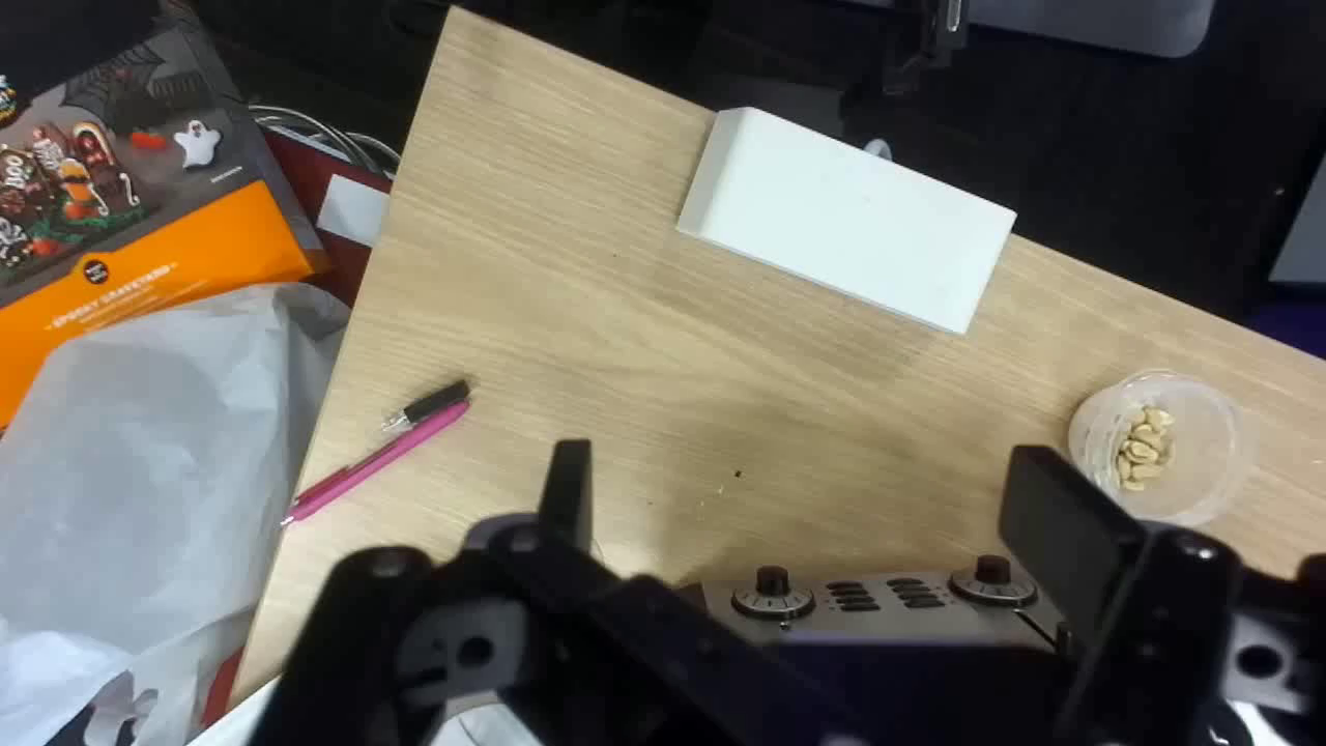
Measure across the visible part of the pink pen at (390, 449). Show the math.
Real span ≈ 13.9 cm
Endpoints: (286, 517), (465, 401)
Span in pixels = √((465 - 286)² + (517 - 401)²) = 213 px
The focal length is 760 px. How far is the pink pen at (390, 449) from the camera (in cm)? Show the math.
Depth = focal length × real span / span in pixels = 760 × 13.9 / 213 = 49.6 cm
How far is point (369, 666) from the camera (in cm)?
8.7
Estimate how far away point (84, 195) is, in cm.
59.7
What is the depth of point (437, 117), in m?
0.473
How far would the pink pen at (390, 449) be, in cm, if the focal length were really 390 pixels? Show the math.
Depth = focal length × real span / span in pixels = 390 × 13.9 / 213 = 25.5 cm
